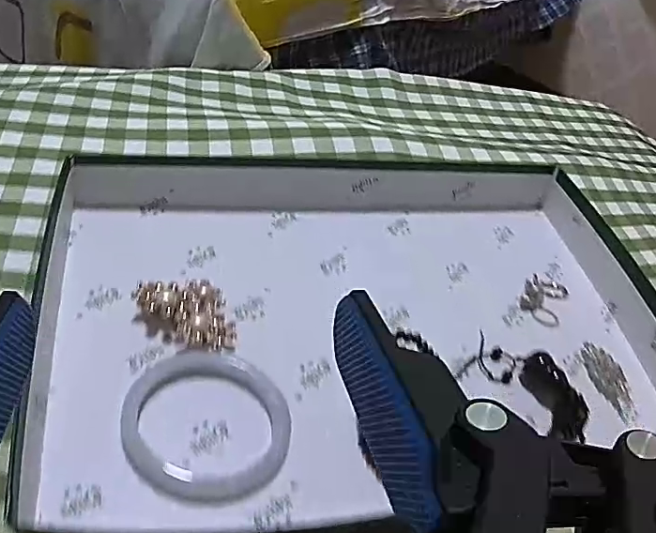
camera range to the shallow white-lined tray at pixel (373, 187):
36.0 cm
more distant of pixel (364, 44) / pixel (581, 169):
Pixel (364, 44)
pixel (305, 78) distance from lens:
52.3 cm
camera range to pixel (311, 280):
31.3 cm
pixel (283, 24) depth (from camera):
55.8 cm
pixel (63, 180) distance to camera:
28.0 cm
